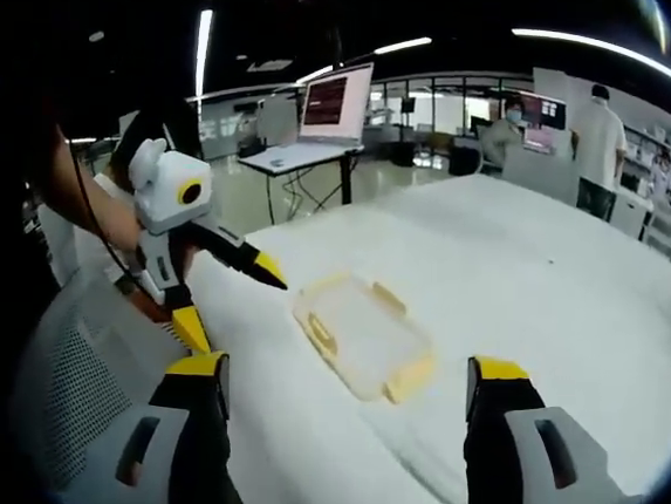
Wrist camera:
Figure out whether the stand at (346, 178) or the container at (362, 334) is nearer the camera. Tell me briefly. Should be the container.
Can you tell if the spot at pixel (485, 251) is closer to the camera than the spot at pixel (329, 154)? yes
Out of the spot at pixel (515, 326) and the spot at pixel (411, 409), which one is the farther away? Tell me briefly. The spot at pixel (515, 326).
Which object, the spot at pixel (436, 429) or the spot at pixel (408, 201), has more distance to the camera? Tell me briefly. The spot at pixel (408, 201), by depth.
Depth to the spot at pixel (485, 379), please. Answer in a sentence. The spot at pixel (485, 379) sits about 0.081 m away.
